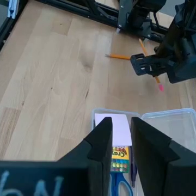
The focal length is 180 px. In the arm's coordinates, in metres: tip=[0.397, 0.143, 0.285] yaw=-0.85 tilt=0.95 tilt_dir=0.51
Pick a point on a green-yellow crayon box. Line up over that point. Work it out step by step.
Green-yellow crayon box: at (118, 155)
Going straight down, the gripper lands at: (67, 180)
Error right in the picture ≈ 0.095 m
Error up in the picture ≈ 0.047 m
Picture right, in the arm's axes = (cos(yaw), sin(yaw)) = (cos(-0.85), sin(-0.85)) = (0.660, -0.751)
Picture up, in the arm's axes = (-sin(yaw), cos(yaw)) = (0.751, 0.660)
Move = error right × picture right + error up × picture up = 0.095 × (0.660, -0.751) + 0.047 × (0.751, 0.660) = (0.098, -0.040) m
Target = tip + move = (0.397, 0.143) + (0.098, -0.040) = (0.495, 0.103) m
Length of the move = √(0.098² + (-0.040)²) = 0.106 m
Lined up already (within 0.02 m)? 0.106 ≥ 0.02, so no
